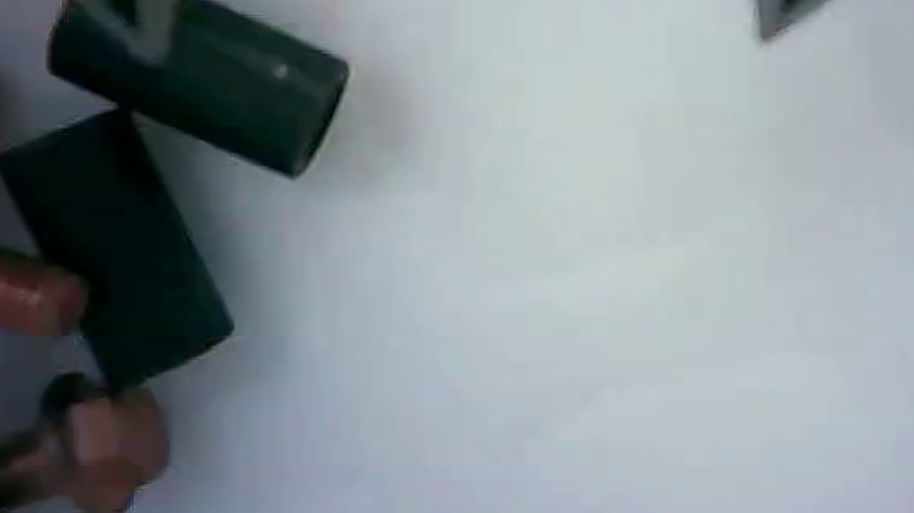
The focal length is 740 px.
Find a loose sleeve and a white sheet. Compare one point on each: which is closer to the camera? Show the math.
Loose sleeve: pixel (201, 82), depth ≈ 17.0 cm
White sheet: pixel (632, 279), depth ≈ 20.9 cm
Compare the depths: 17.0 < 20.9
Answer: loose sleeve
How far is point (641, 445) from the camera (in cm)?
20.6
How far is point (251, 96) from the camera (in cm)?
17.0
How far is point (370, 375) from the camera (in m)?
0.21
